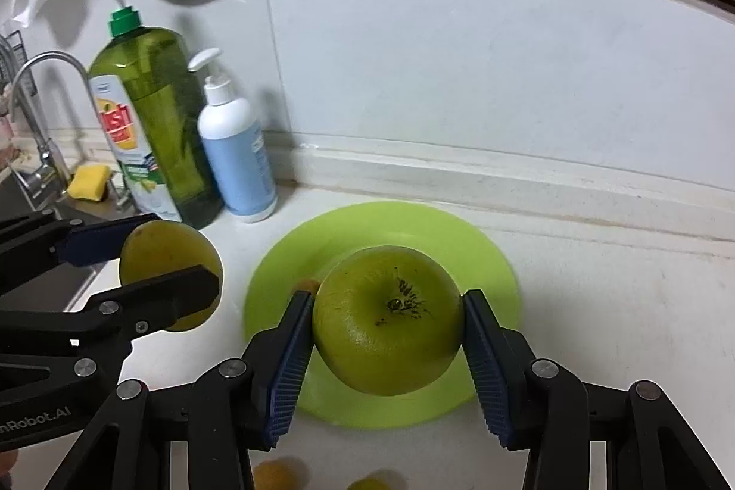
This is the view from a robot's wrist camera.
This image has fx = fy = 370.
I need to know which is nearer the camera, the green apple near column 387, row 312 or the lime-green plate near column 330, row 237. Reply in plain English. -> The green apple is the nearer one.
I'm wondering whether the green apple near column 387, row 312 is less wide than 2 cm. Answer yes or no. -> No.
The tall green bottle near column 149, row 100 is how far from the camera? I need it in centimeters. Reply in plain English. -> Depth: 27.6 cm.
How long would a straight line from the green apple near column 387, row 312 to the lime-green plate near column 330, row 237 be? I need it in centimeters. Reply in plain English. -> My estimate is 25.1 cm.
